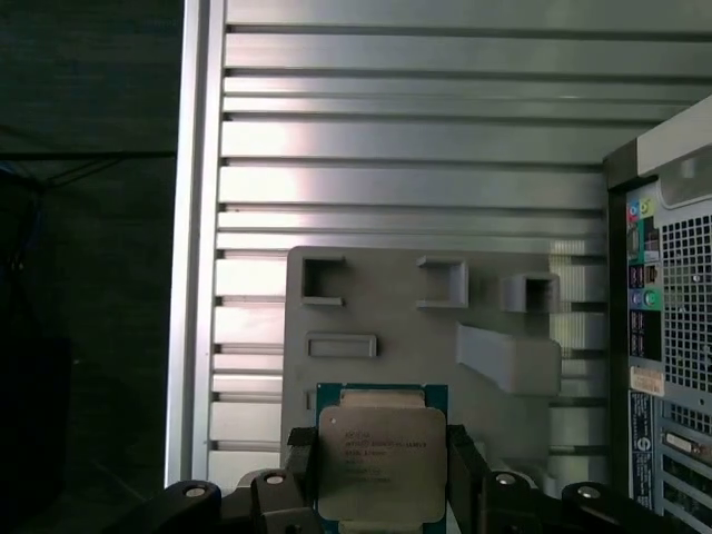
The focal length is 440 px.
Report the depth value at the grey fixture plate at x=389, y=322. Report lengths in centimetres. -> 36.4
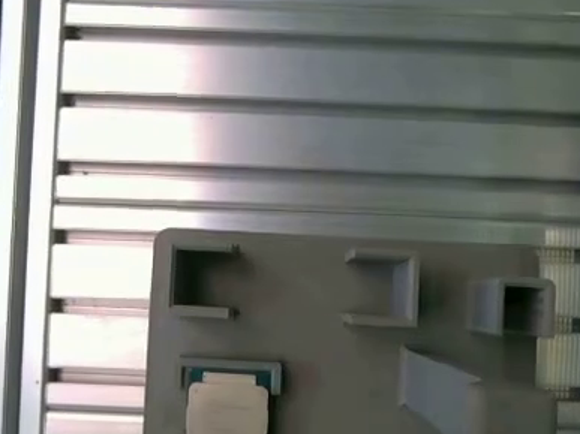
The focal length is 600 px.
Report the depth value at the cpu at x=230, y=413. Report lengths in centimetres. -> 30.8
